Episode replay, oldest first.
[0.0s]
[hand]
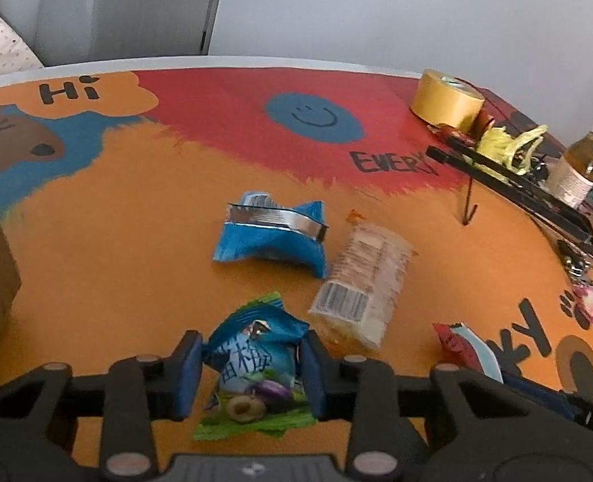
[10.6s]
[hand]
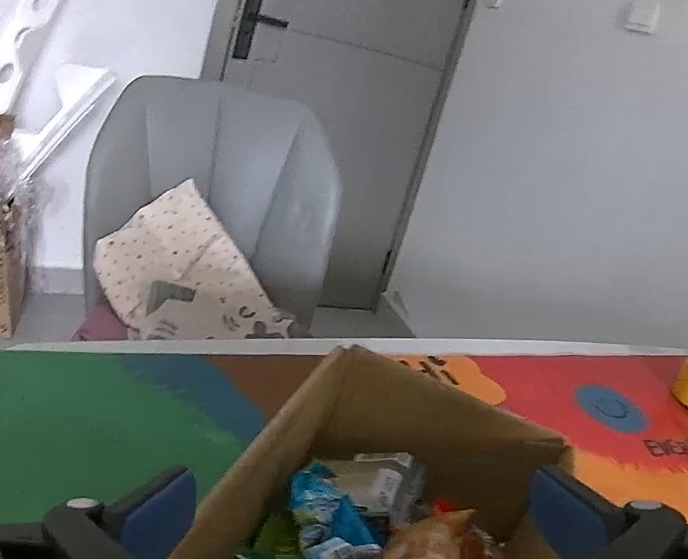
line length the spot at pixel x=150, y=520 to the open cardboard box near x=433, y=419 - 253 mm
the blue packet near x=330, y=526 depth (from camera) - 264 mm
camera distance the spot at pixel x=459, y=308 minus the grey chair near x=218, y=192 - 814 mm
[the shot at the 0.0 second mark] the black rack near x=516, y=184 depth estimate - 409 mm
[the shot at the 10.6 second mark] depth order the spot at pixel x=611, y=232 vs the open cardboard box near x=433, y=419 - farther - The spot at pixel x=611, y=232
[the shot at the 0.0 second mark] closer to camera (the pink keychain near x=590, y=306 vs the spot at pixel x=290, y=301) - The spot at pixel x=290, y=301
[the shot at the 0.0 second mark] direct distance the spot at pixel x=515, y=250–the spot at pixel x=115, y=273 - 307 mm
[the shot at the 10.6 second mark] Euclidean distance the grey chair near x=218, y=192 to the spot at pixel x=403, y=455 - 827 mm
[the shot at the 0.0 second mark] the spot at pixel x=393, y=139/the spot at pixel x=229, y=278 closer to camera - The spot at pixel x=229, y=278
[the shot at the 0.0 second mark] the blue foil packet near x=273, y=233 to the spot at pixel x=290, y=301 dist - 37 mm
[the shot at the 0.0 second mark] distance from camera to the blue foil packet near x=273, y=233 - 218 mm
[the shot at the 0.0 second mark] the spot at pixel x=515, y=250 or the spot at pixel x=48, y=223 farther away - The spot at pixel x=515, y=250
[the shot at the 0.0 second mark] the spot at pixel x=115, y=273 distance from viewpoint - 197 mm
